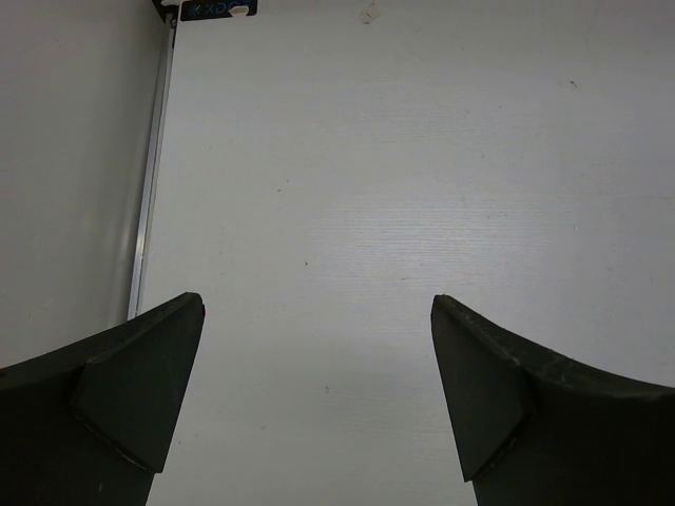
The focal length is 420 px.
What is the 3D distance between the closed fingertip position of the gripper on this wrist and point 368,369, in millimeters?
307

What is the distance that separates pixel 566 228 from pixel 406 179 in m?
0.180

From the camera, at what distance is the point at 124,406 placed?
0.096m

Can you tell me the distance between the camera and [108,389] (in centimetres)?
8.8

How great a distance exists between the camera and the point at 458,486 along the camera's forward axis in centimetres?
40.0

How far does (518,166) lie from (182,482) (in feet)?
1.648

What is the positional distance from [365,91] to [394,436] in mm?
399

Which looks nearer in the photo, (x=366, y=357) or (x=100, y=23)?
(x=366, y=357)

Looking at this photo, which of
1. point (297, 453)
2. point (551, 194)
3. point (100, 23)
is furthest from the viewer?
point (100, 23)

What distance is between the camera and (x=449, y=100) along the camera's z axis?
1.622ft

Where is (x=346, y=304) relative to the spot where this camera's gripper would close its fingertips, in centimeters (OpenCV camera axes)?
(2.4, 3.5, 30.5)

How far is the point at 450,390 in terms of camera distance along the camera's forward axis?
0.408ft

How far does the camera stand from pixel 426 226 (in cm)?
46.3

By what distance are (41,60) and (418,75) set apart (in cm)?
41.0

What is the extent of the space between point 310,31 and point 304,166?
19.3 cm

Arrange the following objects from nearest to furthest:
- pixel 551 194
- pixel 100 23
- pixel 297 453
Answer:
pixel 297 453 → pixel 551 194 → pixel 100 23

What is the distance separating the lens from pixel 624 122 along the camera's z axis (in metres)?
0.462

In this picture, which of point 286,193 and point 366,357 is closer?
point 366,357

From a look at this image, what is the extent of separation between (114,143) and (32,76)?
13.0 cm

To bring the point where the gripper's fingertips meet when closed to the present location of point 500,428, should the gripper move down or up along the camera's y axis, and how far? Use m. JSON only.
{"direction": "down", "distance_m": 0.020}

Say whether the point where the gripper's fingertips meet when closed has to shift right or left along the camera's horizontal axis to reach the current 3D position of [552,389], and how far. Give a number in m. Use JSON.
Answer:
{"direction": "right", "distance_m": 0.042}

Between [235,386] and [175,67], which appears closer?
[235,386]

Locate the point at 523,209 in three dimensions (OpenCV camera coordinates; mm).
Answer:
(214, -53, 454)

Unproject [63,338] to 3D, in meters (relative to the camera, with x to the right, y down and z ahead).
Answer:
(-0.285, 0.088, 0.440)

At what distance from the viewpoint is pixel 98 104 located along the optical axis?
49.2 centimetres

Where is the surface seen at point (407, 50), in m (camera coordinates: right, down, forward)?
(0.098, -0.260, 0.517)

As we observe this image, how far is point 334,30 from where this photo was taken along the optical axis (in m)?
0.537
